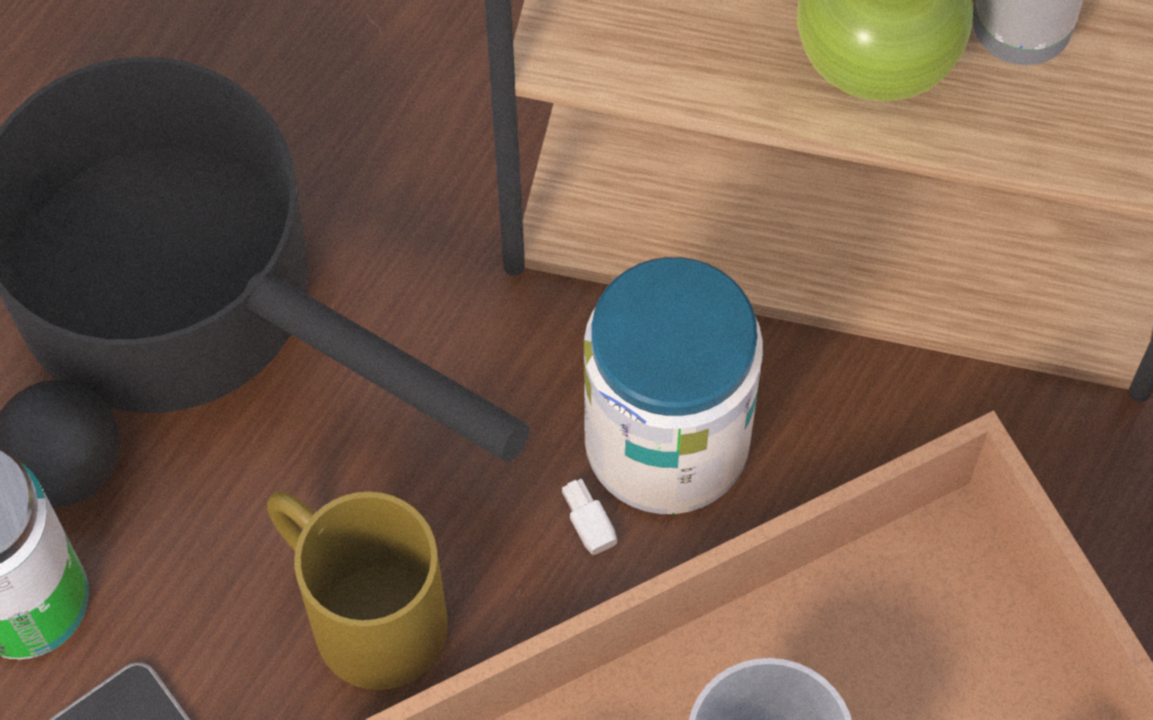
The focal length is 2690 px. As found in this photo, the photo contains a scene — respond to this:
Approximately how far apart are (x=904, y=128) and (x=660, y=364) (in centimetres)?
16.4

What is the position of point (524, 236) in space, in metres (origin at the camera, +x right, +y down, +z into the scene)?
(-0.029, -0.069, 1.485)

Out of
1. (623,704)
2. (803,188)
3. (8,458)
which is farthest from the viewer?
(803,188)

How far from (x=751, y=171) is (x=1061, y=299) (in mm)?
185

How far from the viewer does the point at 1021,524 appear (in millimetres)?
1384

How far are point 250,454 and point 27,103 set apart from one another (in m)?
0.221

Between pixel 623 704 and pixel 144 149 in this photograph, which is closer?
pixel 623 704

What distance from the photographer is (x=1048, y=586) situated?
1.388 m

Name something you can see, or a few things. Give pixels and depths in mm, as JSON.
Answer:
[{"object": "ball", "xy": [62, 438], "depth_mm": 1382}, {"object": "pot", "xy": [175, 240], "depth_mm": 1495}]

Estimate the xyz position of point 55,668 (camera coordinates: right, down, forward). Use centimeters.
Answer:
(-27.1, 16.1, 139.8)

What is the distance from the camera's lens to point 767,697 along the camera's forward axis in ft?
4.406

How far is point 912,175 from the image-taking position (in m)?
1.500

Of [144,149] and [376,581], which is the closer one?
[376,581]

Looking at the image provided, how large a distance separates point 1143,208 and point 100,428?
541 mm

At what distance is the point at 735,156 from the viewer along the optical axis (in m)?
1.505

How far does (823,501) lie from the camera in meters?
1.354

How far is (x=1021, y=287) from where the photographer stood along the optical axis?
4.825 feet

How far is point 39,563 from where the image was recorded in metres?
1.308
